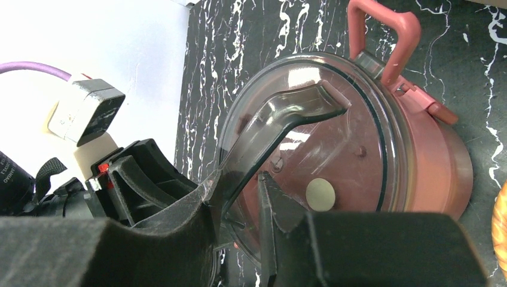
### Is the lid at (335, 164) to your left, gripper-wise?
no

